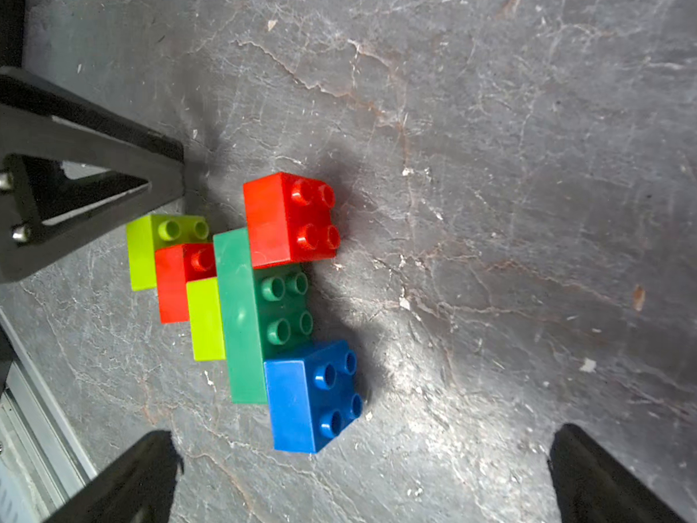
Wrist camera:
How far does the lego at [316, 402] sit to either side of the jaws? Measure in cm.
The lateral move that lines the hand up with the lego at [316, 402] is 1.6 centimeters to the left.
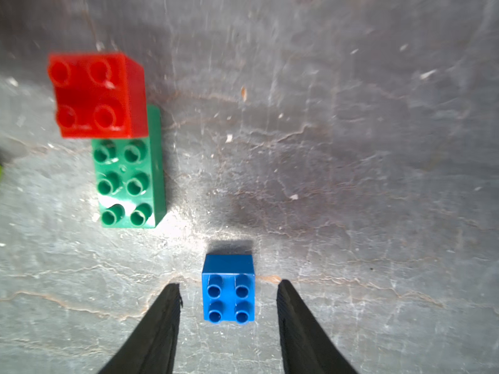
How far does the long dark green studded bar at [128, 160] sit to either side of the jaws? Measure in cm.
The lateral move that lines the hand up with the long dark green studded bar at [128, 160] is 5.1 centimeters to the left.
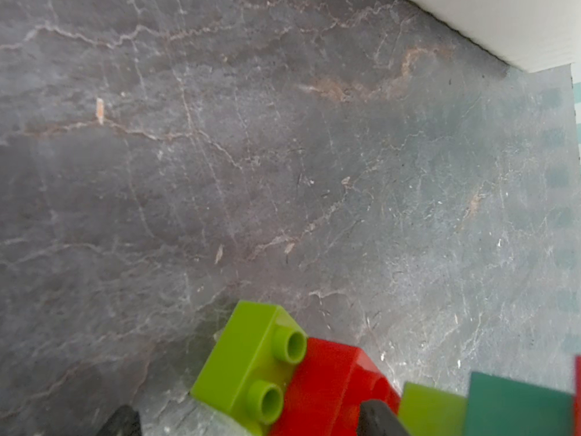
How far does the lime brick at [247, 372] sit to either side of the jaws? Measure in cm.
The lateral move that lines the hand up with the lime brick at [247, 372] is 0.1 centimeters to the right.
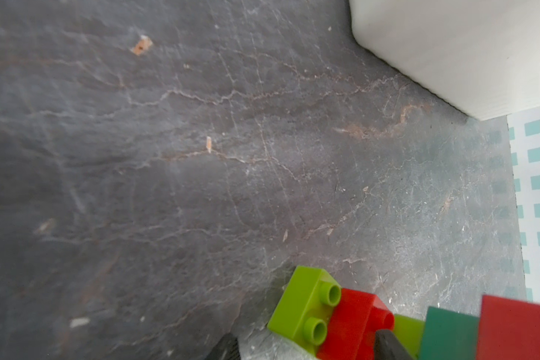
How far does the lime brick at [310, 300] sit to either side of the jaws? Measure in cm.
The lateral move that lines the hand up with the lime brick at [310, 300] is 0.3 centimeters to the right.
